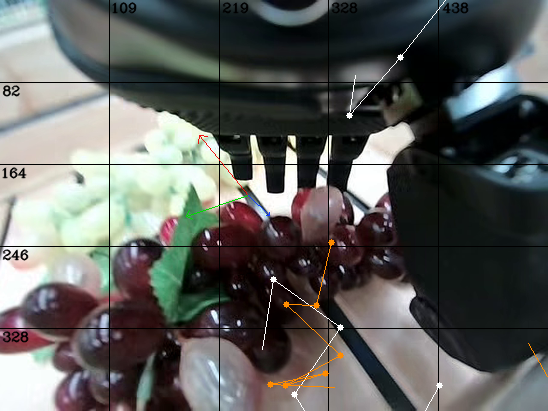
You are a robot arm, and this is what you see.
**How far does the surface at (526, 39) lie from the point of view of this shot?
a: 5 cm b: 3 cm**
a

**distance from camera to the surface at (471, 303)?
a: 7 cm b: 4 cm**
a

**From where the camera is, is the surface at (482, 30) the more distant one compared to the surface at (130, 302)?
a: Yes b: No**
b

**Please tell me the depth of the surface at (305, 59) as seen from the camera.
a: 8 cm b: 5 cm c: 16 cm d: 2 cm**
b

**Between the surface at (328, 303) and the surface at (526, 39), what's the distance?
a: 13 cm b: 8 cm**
a

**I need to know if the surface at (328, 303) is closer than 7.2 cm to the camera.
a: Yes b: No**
b

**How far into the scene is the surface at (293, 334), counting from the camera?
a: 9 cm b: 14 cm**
b

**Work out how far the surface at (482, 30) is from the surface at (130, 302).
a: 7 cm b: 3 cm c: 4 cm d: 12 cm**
d

